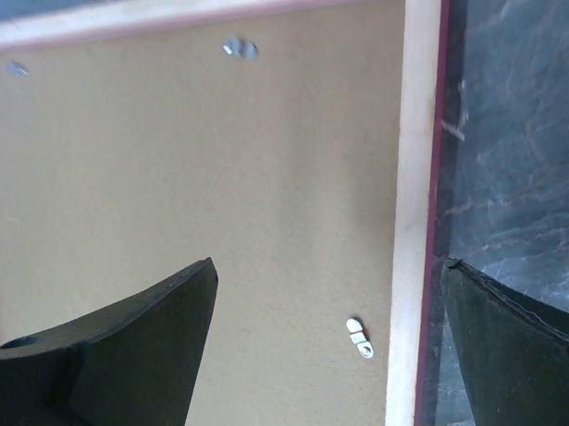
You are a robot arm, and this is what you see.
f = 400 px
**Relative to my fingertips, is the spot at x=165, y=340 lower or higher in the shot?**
lower

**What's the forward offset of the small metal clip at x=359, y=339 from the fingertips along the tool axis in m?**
approximately 0.011 m

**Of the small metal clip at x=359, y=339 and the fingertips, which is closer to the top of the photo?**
the fingertips

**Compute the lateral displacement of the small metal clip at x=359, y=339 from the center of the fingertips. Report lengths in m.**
right 0.017 m

